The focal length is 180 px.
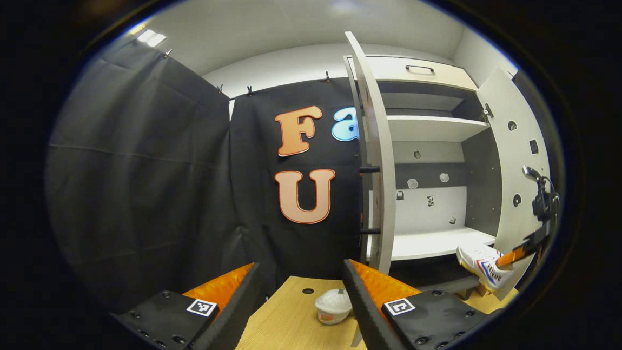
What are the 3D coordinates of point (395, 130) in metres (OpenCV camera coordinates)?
(0.315, -0.192, 0.571)

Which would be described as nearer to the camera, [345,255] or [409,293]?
[409,293]

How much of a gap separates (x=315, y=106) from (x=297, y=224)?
0.798 metres

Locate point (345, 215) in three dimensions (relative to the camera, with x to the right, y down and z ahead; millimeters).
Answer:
(189, 241, 891)

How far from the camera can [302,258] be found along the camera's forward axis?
93.2 centimetres

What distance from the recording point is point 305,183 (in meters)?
0.945

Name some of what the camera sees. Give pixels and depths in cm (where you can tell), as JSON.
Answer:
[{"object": "light wooden tabletop", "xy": [291, 339]}, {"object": "small white lidded cup", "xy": [332, 306], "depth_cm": 44.5}]

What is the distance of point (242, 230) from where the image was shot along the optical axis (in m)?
0.945

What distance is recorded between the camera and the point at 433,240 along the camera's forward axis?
0.456 meters

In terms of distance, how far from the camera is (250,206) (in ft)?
3.205

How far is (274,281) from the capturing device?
93.4cm

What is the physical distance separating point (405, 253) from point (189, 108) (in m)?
1.141

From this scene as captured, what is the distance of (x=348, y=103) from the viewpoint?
93.1 centimetres

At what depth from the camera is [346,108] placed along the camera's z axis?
919 millimetres

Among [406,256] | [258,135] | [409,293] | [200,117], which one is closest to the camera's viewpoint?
[409,293]

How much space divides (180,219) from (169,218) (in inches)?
2.69

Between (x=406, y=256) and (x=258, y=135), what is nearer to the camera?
(x=406, y=256)

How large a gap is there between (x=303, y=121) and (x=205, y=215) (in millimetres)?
808
